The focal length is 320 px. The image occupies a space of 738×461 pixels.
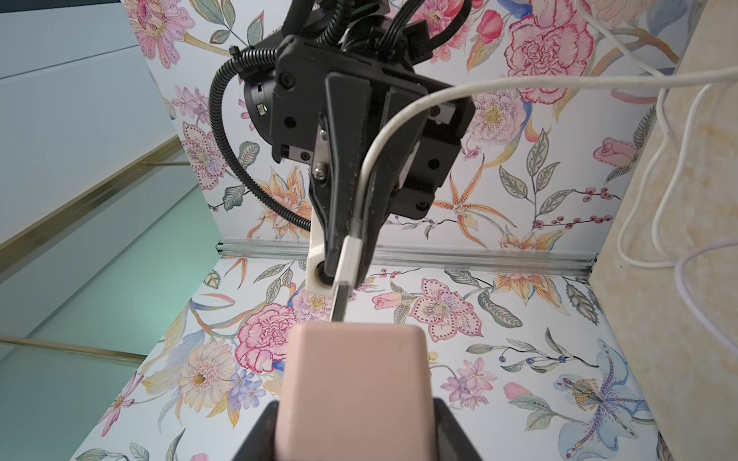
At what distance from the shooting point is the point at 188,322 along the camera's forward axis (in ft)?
2.44

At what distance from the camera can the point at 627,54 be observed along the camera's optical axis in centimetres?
52.6

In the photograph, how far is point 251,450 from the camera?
0.07 metres

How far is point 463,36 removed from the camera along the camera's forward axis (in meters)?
0.56

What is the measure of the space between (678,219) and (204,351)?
856 millimetres

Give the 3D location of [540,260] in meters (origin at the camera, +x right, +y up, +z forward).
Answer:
(0.403, -0.068, 0.763)

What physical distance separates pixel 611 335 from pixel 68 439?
1.13 meters

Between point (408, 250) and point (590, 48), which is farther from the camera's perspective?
point (408, 250)

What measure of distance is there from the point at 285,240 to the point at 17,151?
1.38 meters

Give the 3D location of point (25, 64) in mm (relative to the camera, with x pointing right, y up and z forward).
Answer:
(-1508, 682, 1343)

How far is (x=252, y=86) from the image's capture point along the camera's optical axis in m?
0.22

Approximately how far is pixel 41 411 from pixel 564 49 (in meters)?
1.28

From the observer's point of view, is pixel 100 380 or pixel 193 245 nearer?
pixel 100 380

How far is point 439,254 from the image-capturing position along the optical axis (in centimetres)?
81.0

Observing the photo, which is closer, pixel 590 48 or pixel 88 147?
pixel 590 48

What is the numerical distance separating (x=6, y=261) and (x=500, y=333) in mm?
1848

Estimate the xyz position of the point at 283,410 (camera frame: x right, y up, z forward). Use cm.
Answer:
(-2.2, -4.2, 7.8)

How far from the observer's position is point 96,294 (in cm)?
101.0

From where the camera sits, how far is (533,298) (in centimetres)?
71.0

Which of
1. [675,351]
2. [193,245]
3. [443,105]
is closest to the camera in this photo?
[443,105]

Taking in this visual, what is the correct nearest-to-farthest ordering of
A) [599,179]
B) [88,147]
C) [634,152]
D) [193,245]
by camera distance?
[634,152] → [599,179] → [193,245] → [88,147]

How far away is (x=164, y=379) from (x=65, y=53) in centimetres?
176.0

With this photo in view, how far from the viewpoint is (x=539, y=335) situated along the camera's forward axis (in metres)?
0.64
